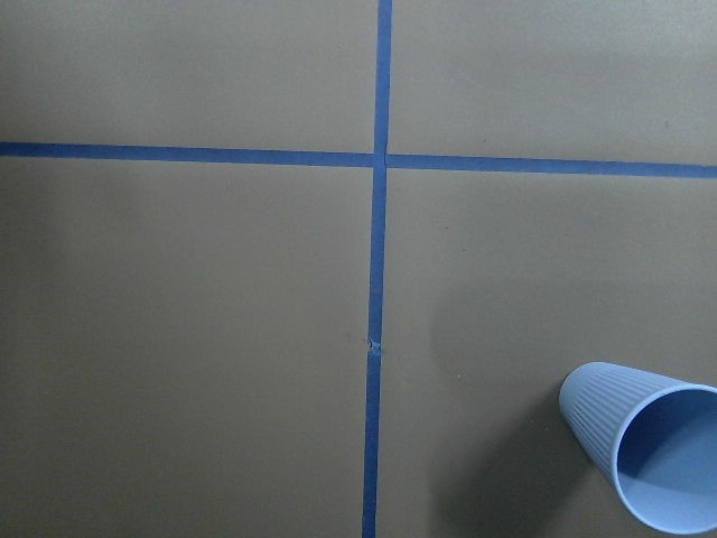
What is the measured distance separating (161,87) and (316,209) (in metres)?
0.139

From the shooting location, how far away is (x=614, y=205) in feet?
1.243

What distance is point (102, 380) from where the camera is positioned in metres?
0.381

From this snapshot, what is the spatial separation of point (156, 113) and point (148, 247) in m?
0.095

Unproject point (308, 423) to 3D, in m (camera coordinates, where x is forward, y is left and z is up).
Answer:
(0.385, 0.037, -0.111)

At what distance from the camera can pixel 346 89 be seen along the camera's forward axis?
0.372 metres

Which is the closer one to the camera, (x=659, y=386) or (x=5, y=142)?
(x=659, y=386)

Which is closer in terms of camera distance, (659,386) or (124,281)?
(659,386)

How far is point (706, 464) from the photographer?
0.313 meters

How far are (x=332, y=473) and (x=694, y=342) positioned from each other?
285 millimetres

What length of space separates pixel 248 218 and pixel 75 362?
16.5 cm

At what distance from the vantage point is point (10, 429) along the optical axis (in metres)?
0.382

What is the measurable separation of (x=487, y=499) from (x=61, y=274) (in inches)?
13.96

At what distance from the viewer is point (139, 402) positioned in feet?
1.255

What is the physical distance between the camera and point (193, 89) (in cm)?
37.1

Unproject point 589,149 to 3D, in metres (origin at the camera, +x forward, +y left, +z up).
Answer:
(0.377, -0.167, 0.089)

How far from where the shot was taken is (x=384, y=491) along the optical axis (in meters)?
0.388

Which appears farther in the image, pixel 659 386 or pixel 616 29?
pixel 616 29

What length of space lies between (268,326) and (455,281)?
14.0 centimetres

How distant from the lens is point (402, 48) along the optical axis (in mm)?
371

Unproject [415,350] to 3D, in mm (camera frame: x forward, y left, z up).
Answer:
(383, -41, -57)
